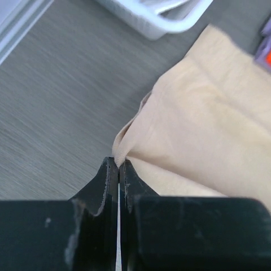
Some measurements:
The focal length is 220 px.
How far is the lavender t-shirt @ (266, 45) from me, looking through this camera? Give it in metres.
0.382 metres
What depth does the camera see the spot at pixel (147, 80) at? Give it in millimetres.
372 millimetres
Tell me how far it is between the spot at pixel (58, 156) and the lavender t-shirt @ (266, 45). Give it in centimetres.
38.9 centimetres
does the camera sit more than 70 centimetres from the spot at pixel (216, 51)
No
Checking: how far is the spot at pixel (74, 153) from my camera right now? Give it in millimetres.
341 millimetres
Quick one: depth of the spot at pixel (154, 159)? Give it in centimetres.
34.8 centimetres
